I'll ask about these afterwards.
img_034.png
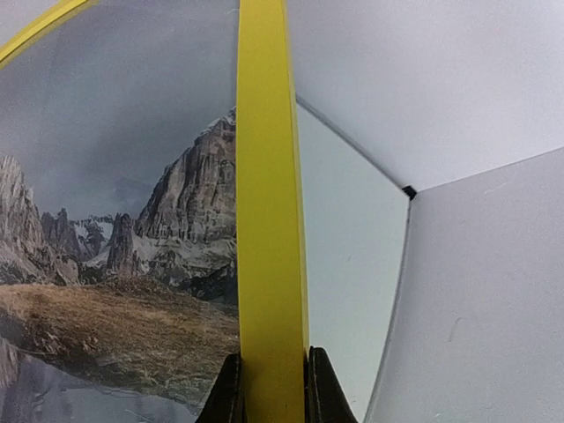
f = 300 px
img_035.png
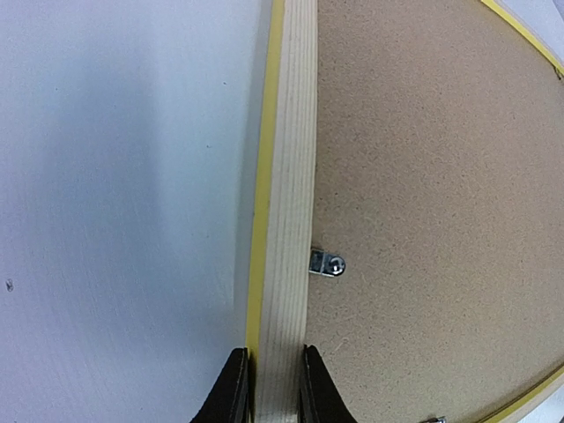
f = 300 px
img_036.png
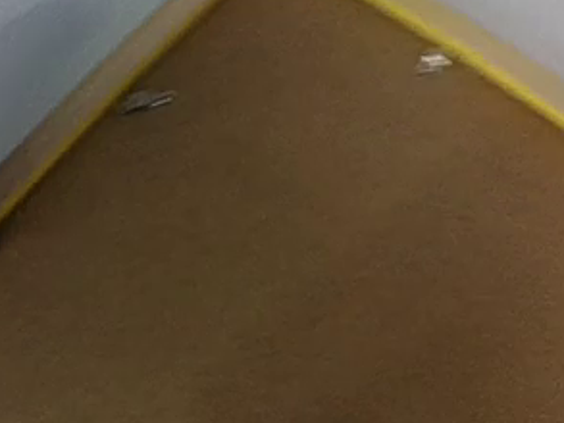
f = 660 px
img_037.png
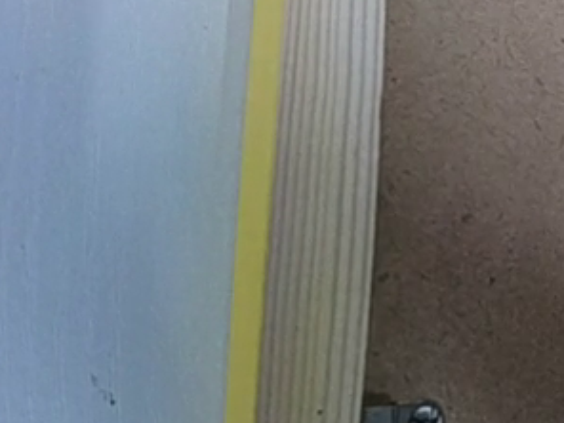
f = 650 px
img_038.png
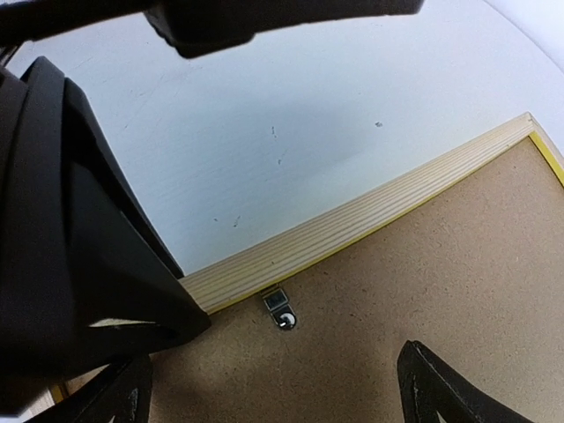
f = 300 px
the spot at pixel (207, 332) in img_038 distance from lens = 0.111m
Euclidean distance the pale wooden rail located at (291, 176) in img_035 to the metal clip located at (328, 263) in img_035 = 0.036m
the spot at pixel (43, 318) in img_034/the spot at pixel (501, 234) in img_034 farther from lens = the spot at pixel (501, 234) in img_034
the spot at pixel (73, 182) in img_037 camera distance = 0.093m
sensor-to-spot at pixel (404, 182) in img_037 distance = 0.095m
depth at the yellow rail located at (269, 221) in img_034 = 0.098m
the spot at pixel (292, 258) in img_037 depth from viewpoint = 0.080m
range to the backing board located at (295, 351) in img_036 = 0.240m
